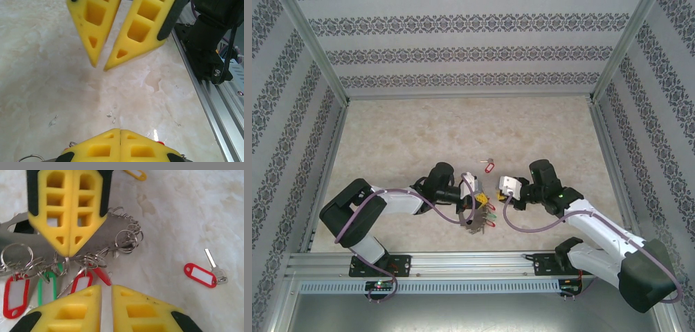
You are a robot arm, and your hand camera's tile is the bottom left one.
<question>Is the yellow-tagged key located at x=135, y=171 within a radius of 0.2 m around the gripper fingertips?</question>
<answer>No.</answer>
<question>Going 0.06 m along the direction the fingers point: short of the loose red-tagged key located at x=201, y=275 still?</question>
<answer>Yes.</answer>
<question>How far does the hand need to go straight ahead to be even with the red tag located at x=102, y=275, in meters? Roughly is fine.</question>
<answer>0.10 m.</answer>
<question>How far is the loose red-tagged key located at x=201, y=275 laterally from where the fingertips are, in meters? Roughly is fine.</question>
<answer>0.13 m right.</answer>
